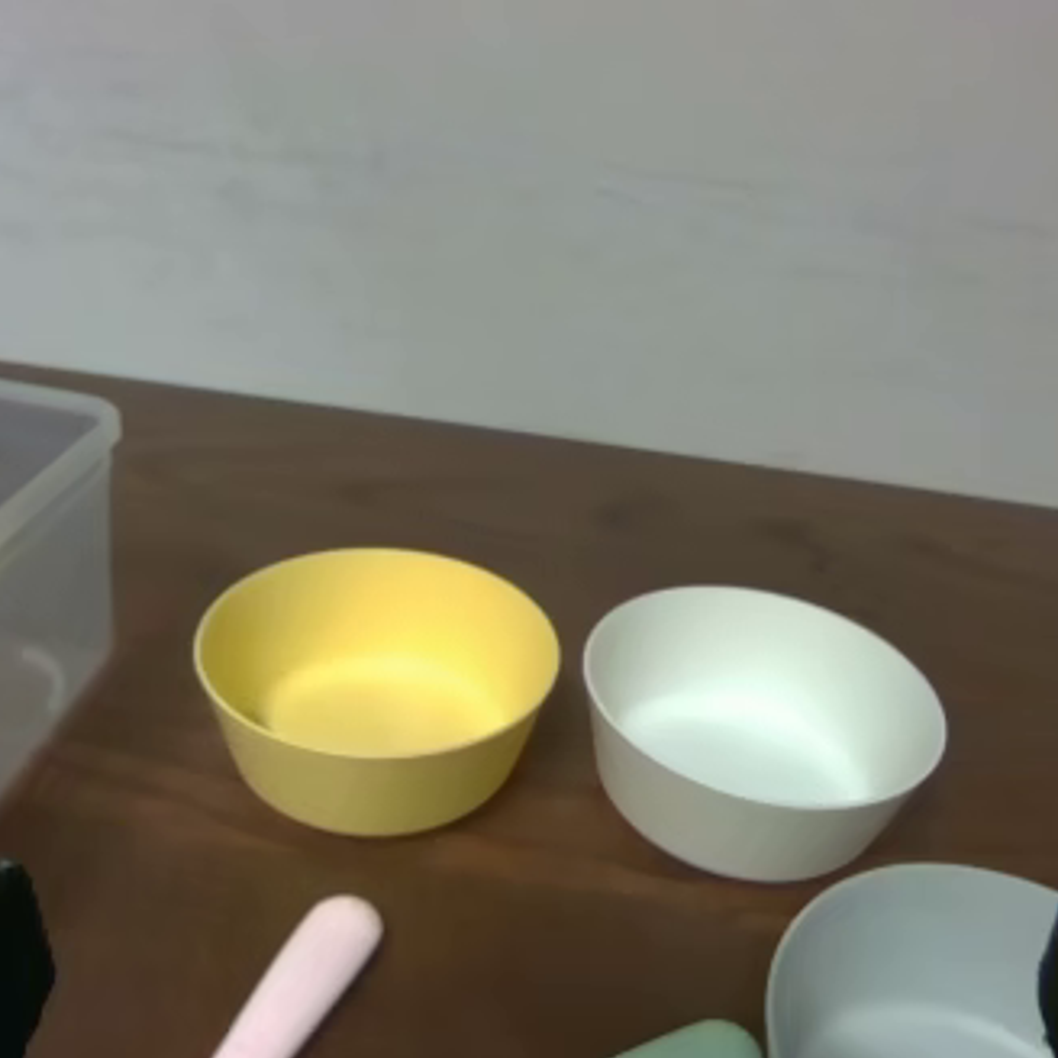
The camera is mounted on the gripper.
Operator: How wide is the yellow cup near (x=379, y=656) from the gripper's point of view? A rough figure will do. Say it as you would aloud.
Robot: One hundred ten millimetres
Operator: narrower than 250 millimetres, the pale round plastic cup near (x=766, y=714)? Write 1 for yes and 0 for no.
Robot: 1
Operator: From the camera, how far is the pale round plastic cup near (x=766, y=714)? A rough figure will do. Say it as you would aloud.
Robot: Three hundred eighty-three millimetres
